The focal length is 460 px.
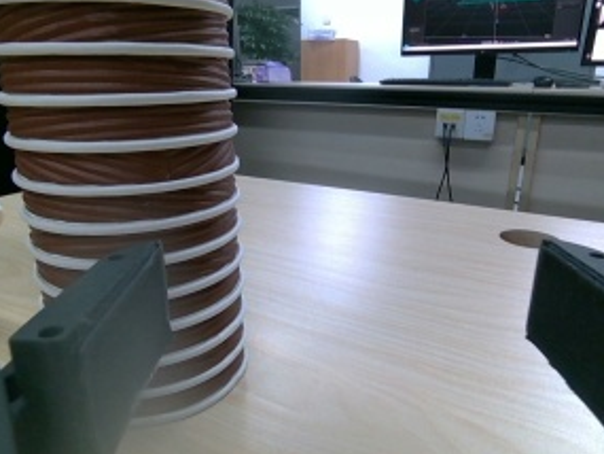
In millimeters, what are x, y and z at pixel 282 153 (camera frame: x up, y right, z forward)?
(275, -71, 1744)

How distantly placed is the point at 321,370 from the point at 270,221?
0.243 m

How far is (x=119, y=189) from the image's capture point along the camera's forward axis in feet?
0.504

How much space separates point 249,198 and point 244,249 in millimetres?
169

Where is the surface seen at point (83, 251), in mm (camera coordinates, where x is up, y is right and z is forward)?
(-9, -77, 162)

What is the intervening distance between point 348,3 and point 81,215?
4424mm

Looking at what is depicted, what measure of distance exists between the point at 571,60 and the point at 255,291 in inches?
65.45

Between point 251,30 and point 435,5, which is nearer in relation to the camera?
point 435,5

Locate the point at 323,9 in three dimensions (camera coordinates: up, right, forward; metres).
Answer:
(2.002, 0.198, 4.260)

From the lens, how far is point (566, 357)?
9.0 cm

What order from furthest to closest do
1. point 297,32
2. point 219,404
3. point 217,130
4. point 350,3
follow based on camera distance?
point 297,32
point 350,3
point 219,404
point 217,130

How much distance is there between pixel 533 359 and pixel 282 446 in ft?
0.438

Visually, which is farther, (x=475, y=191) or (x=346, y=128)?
(x=346, y=128)

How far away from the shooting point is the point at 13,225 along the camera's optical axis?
0.434 meters

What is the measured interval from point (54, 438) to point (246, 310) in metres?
0.215

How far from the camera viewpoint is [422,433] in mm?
179

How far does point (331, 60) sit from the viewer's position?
4168 mm

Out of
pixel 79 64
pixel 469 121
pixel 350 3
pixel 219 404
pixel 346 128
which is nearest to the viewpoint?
pixel 79 64

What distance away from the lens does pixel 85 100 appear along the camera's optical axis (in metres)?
0.144

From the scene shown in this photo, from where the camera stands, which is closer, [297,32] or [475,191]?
[475,191]

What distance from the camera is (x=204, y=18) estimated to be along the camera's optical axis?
16.1 cm

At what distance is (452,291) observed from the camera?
0.297 metres

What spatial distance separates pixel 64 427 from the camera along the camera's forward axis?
0.063 metres
